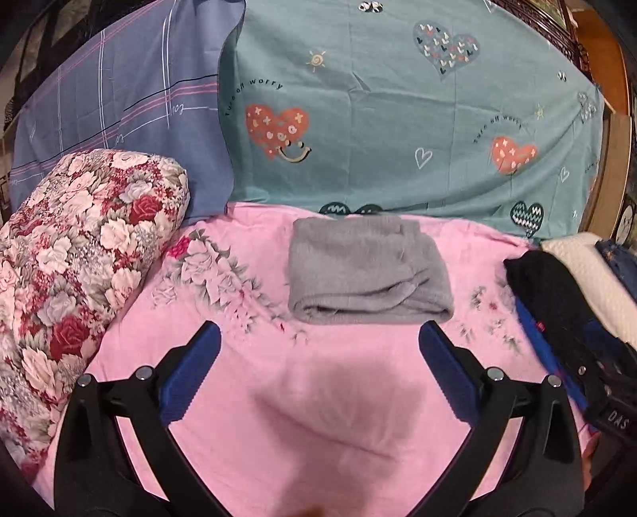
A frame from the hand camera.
camera-to-point (472, 271) minus camera-to-point (159, 338)? A rough figure will do. Answer in a sentence. Point (472, 271) is farther by 15 cm.
I wonder if point (235, 127) is further away from the camera than point (262, 274). True or false? true
what depth is point (448, 62) at
A rough figure will do. Tell me briefly. Estimated at 35 cm.
How far from the camera would you say point (412, 221) is? A rough figure will do. Tell me briefly. About 39 cm.
How far does the camera sit from point (217, 259)? A rough figure will do. Tell me briefly. Looks like 42 cm.
